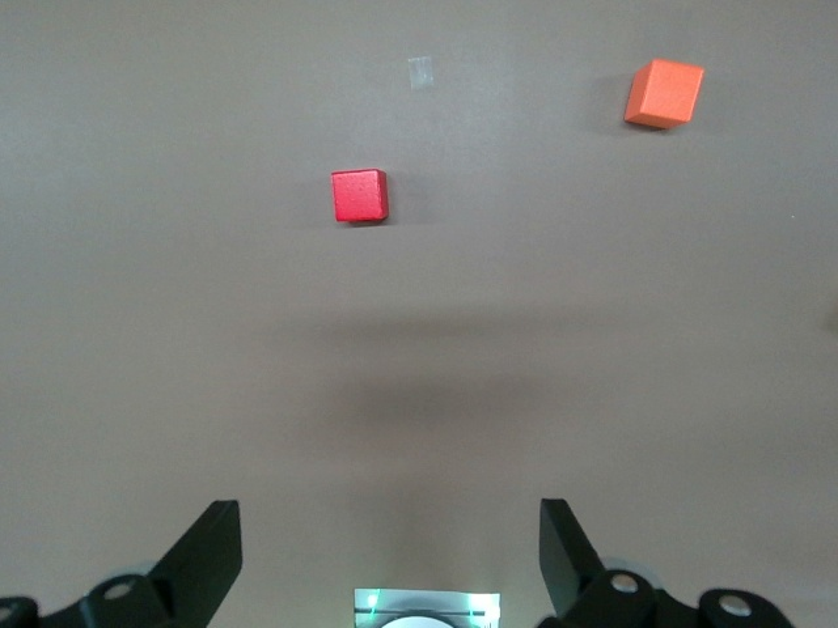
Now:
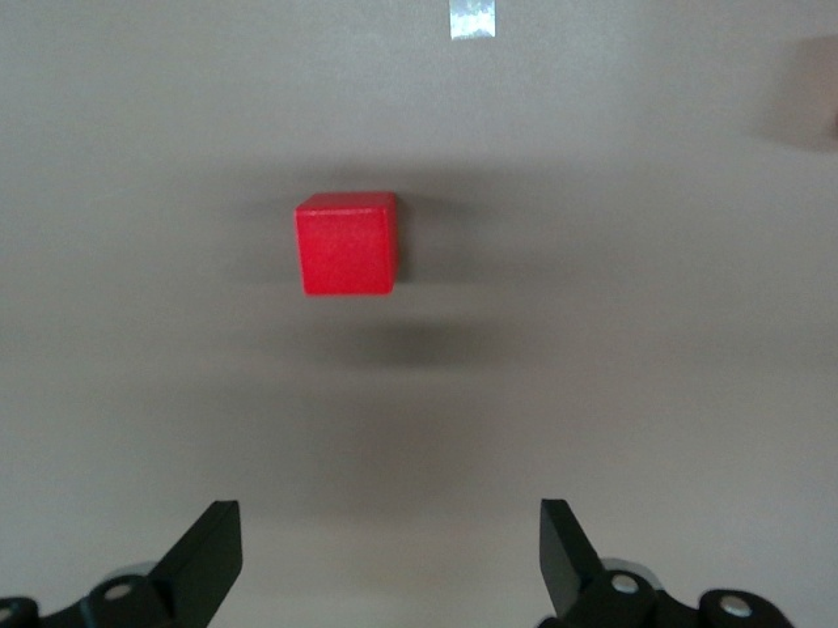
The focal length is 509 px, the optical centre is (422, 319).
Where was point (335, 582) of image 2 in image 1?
[356, 447]
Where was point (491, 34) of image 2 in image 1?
[432, 86]
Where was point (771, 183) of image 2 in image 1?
[596, 155]
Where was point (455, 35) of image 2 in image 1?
[413, 87]
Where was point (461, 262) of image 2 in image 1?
[425, 210]
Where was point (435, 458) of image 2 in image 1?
[418, 343]
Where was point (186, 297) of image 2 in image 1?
[268, 239]
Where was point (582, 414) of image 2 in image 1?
[508, 307]
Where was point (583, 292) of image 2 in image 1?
[498, 225]
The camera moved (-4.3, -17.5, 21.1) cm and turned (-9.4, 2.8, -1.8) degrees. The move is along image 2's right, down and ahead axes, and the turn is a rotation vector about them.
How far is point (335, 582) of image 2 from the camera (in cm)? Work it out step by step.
In image 1: (356, 447)
Lens distortion: small
With the camera's turn undone = (356, 447) rotated by (9.4, -2.8, 1.8) degrees = (330, 359)
Disparity in y = 359 − 582 = -223 px
Pixels from centre = 359 − 319 = 40 px
Depth = (focal length × move down − pixels from centre × move ahead) ÷ disparity = (509 × (-17.5) − 40 × 21.1) ÷ (-223) = (-8907.5 − 844) ÷ (-223) = -9751.5 ÷ (-223) = 43.7 cm
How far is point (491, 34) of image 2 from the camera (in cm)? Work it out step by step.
In image 1: (432, 86)
Lens distortion: small
With the camera's turn undone = (432, 86) rotated by (9.4, -2.8, 1.8) degrees = (416, -24)
Disparity in x = 416 − 491 = -75 px
Pixels from centre = 416 − 422 = -6 px
Depth = (focal length × move right − pixels from centre × move ahead) ÷ disparity = (509 × (-4.3) − (-6) × 21.1) ÷ (-75) = (-2188.7 − (-126.6)) ÷ (-75) = -2062.1 ÷ (-75) = 27.5 cm
